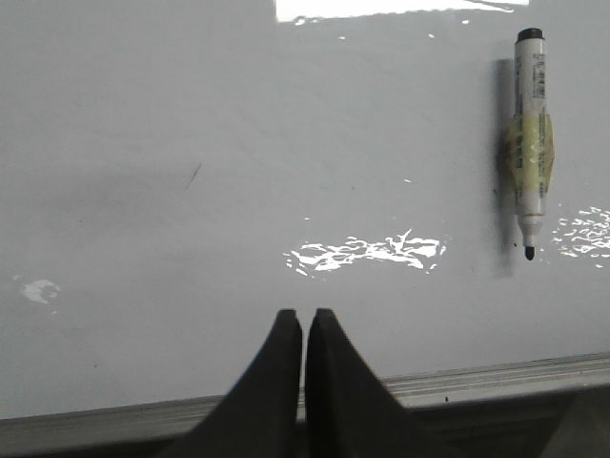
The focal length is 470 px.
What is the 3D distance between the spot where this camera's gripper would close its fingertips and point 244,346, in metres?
0.16

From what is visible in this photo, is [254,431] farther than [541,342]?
No

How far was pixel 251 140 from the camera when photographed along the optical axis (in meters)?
0.28

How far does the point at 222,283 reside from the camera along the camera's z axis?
269mm

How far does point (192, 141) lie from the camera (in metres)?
0.27

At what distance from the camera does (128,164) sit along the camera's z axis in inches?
10.56

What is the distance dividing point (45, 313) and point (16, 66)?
138 millimetres

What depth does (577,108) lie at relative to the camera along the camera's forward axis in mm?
291

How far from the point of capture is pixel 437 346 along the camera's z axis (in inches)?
10.88

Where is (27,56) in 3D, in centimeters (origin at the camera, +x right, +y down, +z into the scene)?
(-15.6, -8.6, 26.6)

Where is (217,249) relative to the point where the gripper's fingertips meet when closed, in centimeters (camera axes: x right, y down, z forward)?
(-5.0, -1.0, 15.4)

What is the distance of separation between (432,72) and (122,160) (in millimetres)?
190

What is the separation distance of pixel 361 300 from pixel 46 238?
0.18 m

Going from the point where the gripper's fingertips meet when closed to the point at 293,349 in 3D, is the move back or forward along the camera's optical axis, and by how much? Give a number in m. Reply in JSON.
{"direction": "back", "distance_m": 0.024}

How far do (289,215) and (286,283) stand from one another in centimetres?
4.0

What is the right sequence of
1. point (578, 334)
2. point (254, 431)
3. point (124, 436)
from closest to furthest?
1. point (254, 431)
2. point (124, 436)
3. point (578, 334)

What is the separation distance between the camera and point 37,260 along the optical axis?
0.859ft

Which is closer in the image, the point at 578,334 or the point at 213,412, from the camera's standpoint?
the point at 213,412

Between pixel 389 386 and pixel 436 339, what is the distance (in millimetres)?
39

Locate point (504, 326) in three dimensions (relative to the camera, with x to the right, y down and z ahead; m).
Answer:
(0.117, 0.069, 0.280)

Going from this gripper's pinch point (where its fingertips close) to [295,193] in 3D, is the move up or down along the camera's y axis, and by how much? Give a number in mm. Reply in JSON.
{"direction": "up", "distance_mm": 43}

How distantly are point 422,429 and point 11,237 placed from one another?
0.863ft

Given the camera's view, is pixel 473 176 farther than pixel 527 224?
Yes

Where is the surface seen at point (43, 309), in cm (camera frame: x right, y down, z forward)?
(-14.4, 5.5, 26.1)

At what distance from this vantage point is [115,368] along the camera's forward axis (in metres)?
0.26

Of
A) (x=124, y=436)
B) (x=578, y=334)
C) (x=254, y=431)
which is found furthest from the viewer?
(x=578, y=334)

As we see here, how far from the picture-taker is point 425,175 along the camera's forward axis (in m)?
0.28
